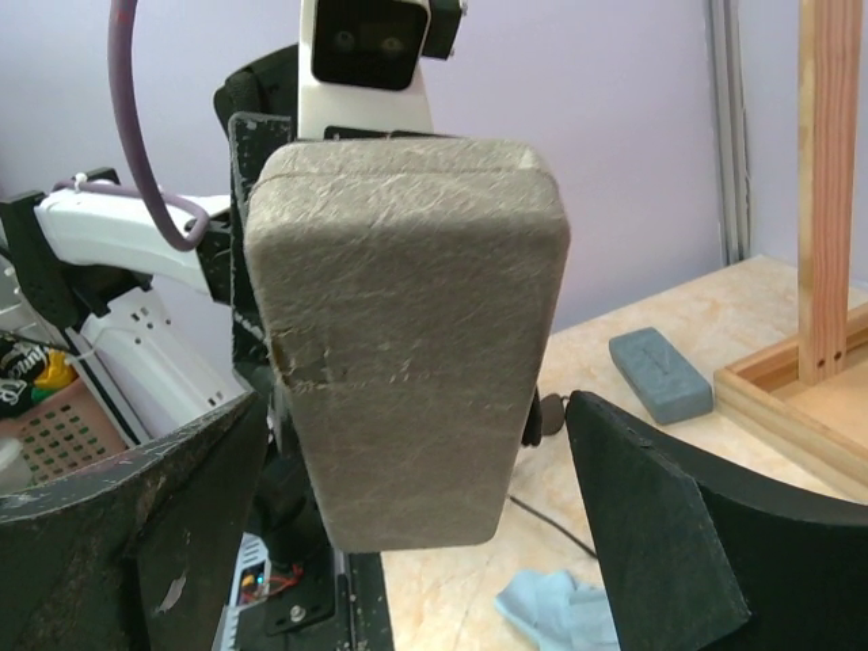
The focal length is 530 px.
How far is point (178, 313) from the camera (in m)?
0.77
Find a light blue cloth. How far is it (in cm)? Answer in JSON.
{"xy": [564, 613], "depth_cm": 44.0}
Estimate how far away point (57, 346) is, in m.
0.74
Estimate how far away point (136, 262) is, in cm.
40.5
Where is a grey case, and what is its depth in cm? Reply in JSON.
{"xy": [408, 258], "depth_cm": 10.5}
